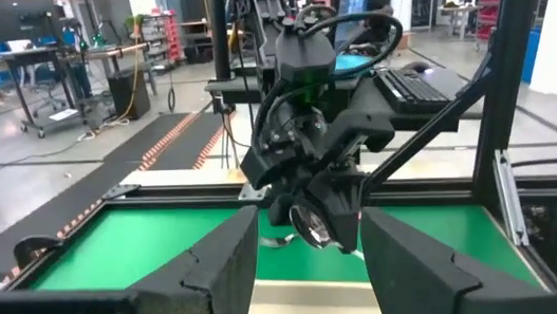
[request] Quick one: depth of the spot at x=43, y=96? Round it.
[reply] The spot at x=43, y=96 is at a depth of 4.80 m.
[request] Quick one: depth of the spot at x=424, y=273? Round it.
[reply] The spot at x=424, y=273 is at a depth of 0.07 m.
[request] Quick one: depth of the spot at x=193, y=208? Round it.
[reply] The spot at x=193, y=208 is at a depth of 0.69 m.
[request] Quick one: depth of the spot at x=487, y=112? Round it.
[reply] The spot at x=487, y=112 is at a depth of 0.55 m.
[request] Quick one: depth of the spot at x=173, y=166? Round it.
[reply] The spot at x=173, y=166 is at a depth of 2.93 m.
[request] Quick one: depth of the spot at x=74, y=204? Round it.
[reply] The spot at x=74, y=204 is at a depth of 2.48 m.
